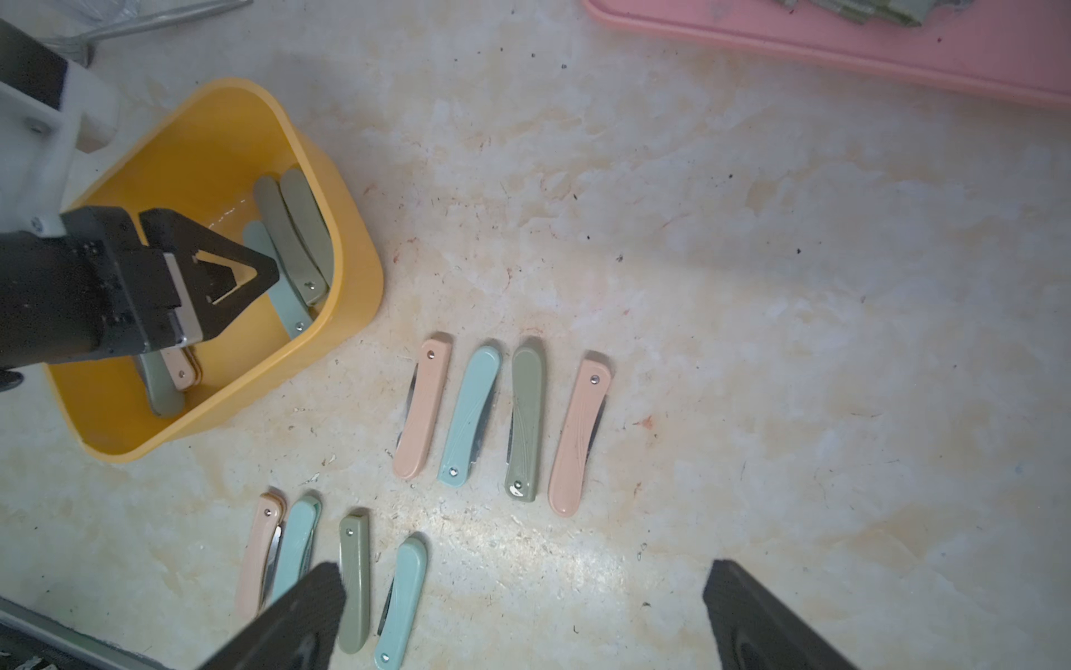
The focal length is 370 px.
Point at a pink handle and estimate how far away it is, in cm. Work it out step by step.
Pixel: (593, 378)
Edges: (558, 514), (597, 362)
Size in pixels = √((597 − 558)² + (514 − 362)²) = 157 px
Actual size ≈ 9.7 cm
Distance from the camera = focal length × actual size ÷ size in pixels = 370 × 9.7 ÷ 157 = 22.9 cm
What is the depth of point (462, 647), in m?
0.270
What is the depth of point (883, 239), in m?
0.210
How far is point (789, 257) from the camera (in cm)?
22.0
